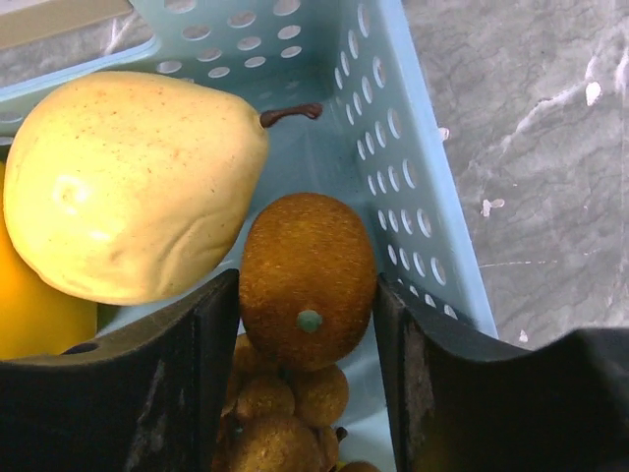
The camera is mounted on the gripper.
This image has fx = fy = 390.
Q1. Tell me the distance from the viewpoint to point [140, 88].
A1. It's 0.109 m away.

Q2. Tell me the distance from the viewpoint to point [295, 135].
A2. It's 0.174 m away.

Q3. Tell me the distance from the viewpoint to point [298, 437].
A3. It's 0.118 m away.

